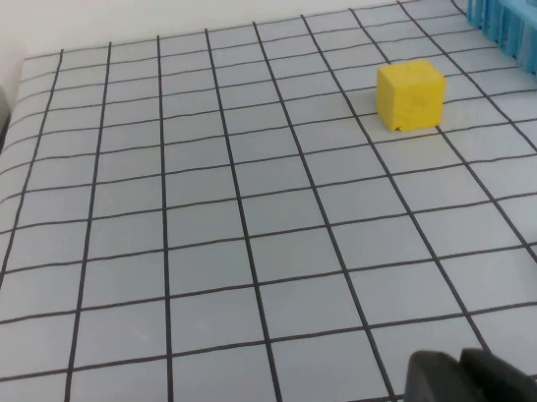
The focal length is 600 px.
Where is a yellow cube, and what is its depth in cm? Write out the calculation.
Pixel: (411, 87)
Opposite edges: (411, 61), (411, 130)
Span in pixels = 130 − 61 = 69 px
Real span ≈ 4.8 cm
Depth = focal length × real span / span in pixels = 600 × 4.8 / 69 = 41.7 cm
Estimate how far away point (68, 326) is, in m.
0.311
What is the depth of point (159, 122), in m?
0.470
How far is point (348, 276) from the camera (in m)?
0.319
